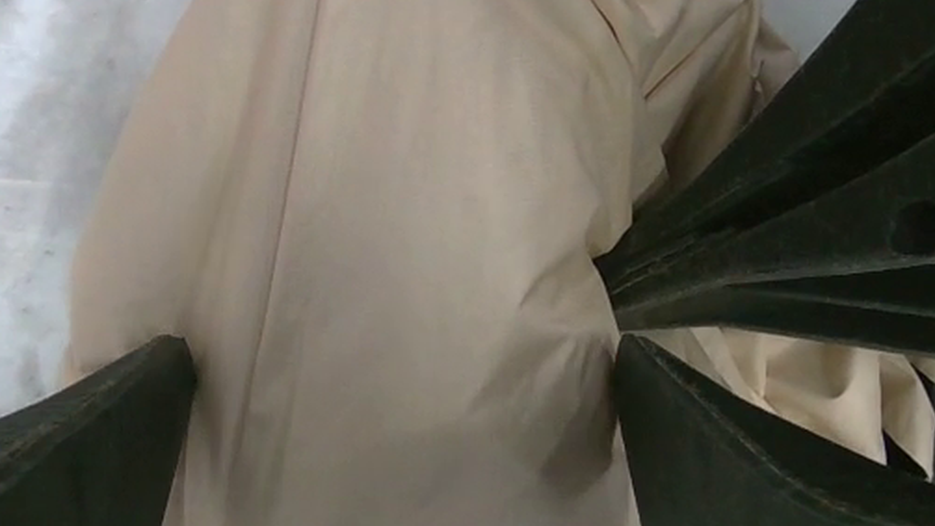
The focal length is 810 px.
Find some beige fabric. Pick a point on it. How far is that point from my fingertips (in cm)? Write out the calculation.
Where the fingertips would meet: pixel (401, 354), depth ≈ 14.9 cm
Beige fabric: pixel (463, 38), depth ≈ 12.5 cm
Forward = object depth - fingertip depth = 12.5 - 14.9 = -2.4 cm
Right of the fingertips ≈ 1.1 cm
Down from the fingertips ≈ -5.2 cm
Total distance = √(forward² + right² + down²) = √((-2.4)² + 1.1² + (-5.2)²) = 5.8 cm
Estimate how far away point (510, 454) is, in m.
0.14
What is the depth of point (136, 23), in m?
0.16
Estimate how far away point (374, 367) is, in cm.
13.0
